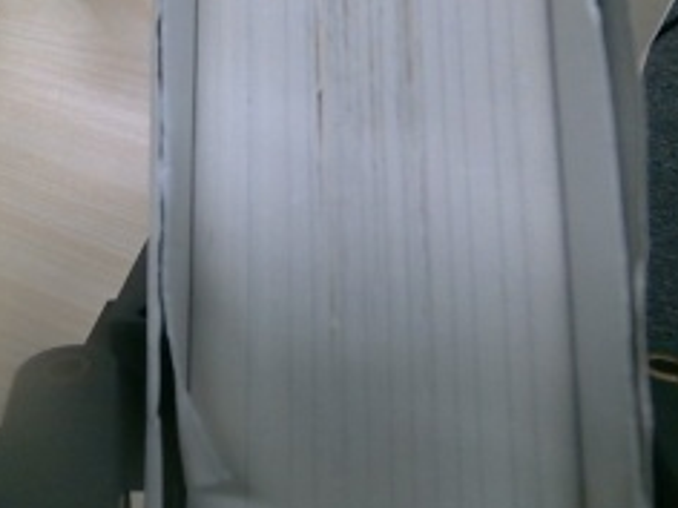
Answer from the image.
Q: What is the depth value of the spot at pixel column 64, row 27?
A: 28.5 cm.
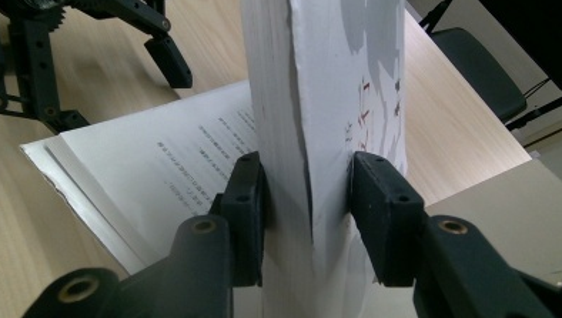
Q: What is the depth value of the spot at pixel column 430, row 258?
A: 6.7 cm.
